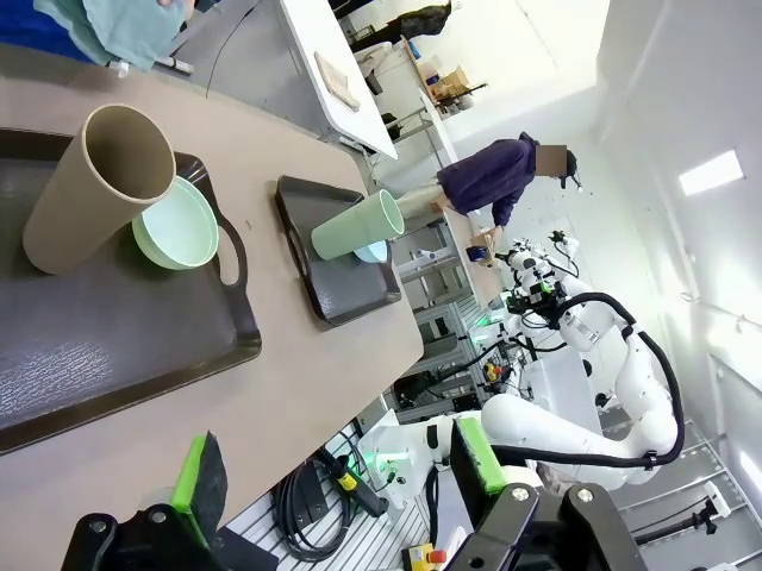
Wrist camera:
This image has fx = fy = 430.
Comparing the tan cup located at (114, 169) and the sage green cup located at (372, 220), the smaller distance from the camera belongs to the tan cup.
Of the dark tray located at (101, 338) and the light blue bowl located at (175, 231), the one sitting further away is the light blue bowl.
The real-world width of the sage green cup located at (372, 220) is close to 2.8 inches.
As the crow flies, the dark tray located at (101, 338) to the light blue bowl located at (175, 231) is 6.3 inches.
